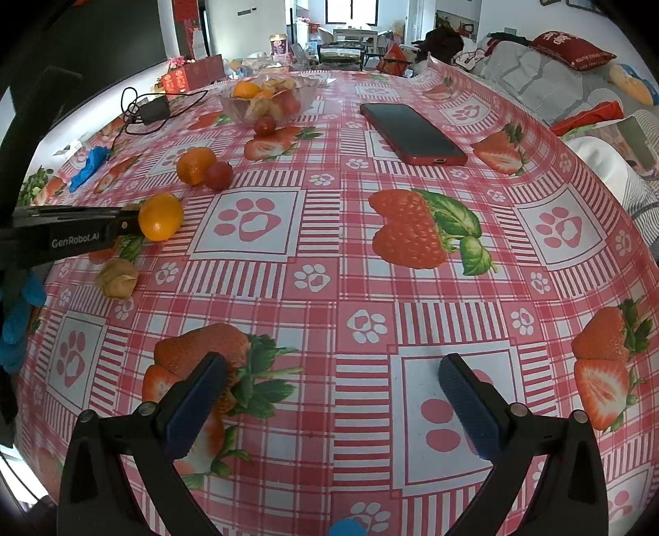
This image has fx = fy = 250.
Depth check: which is nearer the camera, pixel (193, 231) or pixel (274, 305)?
Pixel (274, 305).
Depth check: which is nearer the camera, pixel (196, 124) or pixel (461, 144)?
Pixel (461, 144).
Depth check: which is nearer the camera, pixel (358, 151) or pixel (320, 493)?
Pixel (320, 493).
How far apart are pixel (196, 124) and pixel (502, 205) in real space, point to point?
~41.1 centimeters.
Compute the norm of the vector from pixel (193, 231) to pixel (358, 151).
~16.4 centimeters.
is the camera less than 8.3 centimeters away from pixel (502, 205)
Reply YES or NO.
NO.
Kindly provide the distance between pixel (461, 144) and pixel (274, 305).
~27.4 centimeters.
